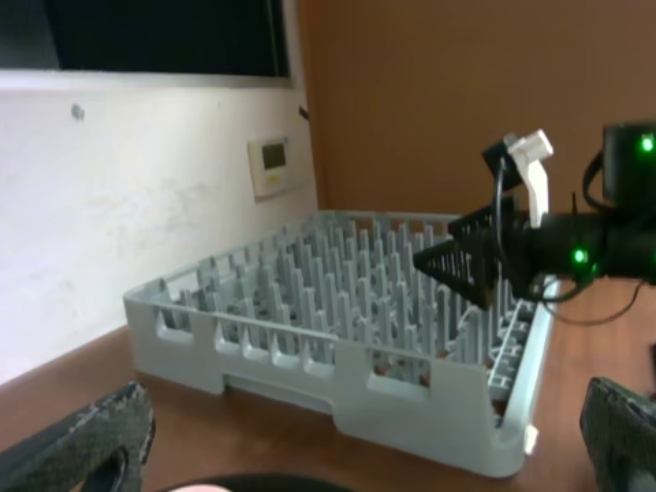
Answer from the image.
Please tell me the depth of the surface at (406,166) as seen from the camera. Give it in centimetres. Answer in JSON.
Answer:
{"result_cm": 104.2}
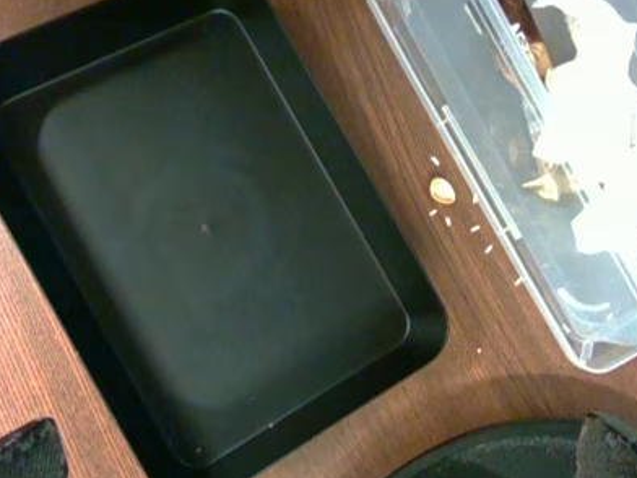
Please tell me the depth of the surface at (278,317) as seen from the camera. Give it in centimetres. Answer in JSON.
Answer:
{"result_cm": 33.1}
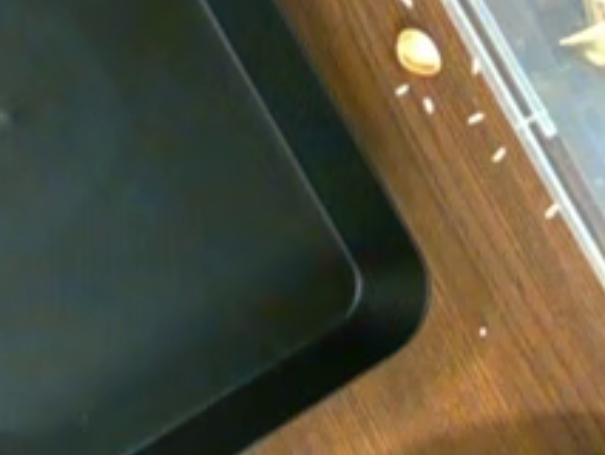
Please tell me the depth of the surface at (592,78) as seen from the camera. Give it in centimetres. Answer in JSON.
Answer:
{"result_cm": 37.0}
